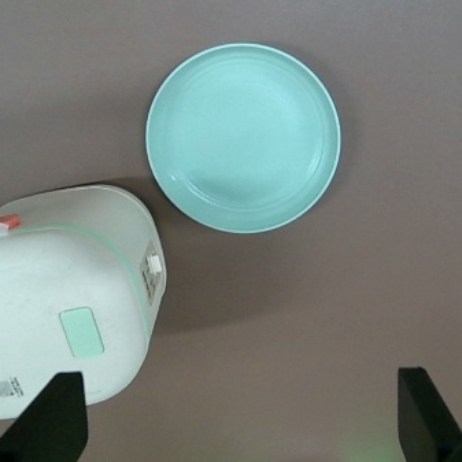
Question: After giving the photo a quarter turn to the left, is the gripper below or above the rice cooker?
Answer: above

Question: If every pixel's y were replaced by height minus y, which side would the rice cooker land on, right or left?
Answer: left

